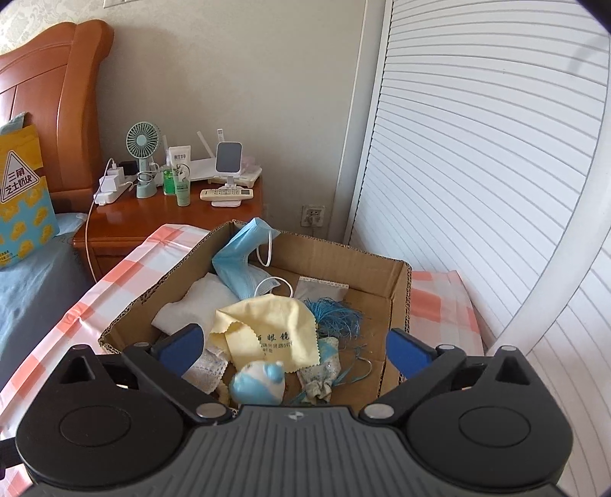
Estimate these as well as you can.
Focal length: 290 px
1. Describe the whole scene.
A black gripper with blue pads reaches toward an open box of mixed soft items, set on a checked cloth in a bedroom. Behind it are a bed with a wooden headboard and a nightstand holding small items. White slatted doors stand on the right.
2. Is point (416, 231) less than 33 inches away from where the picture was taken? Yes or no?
Yes
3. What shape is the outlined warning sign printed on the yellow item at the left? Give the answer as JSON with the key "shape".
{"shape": "triangle"}
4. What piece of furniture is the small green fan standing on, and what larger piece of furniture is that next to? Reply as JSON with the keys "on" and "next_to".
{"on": "wooden nightstand", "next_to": "bed"}
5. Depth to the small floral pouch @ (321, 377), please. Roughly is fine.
Around 9 inches
